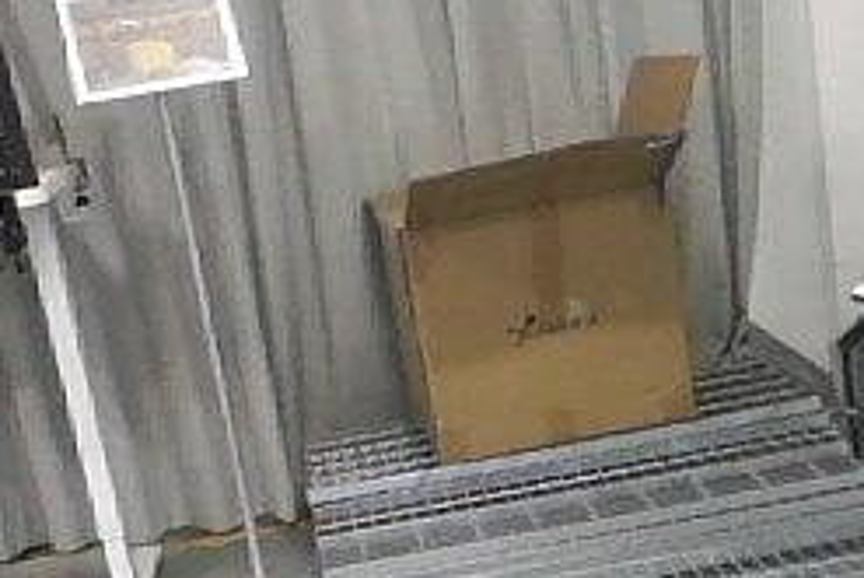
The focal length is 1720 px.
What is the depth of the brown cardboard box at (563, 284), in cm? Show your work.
True span ≈ 53.6 cm
Edge pixels: (537, 155), (593, 434)
Apparent span = √((593 − 537)² + (434 − 155)²) = 285 px
Distance from the camera = focal length × true span / apparent span = 1720 × 53.6 / 285 = 323.5 cm
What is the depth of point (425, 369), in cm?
314.7
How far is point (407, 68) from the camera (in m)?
3.623
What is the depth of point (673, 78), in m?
3.178
